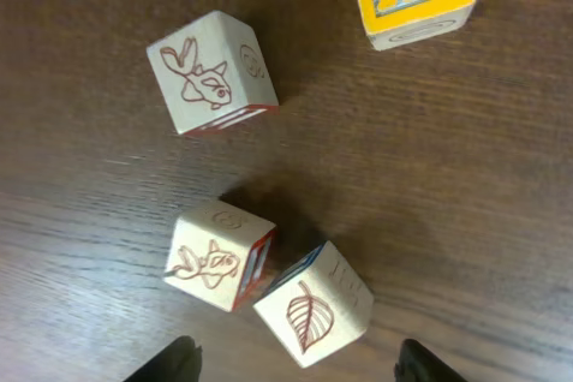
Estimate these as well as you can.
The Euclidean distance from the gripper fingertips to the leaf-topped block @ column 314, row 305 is 0.043 m.
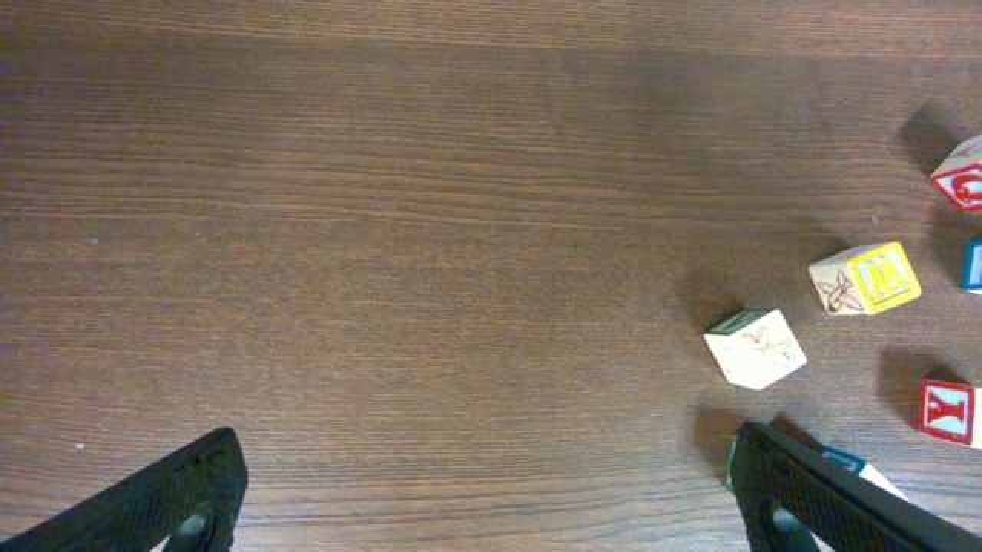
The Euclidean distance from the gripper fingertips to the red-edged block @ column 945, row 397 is 0.298 m.
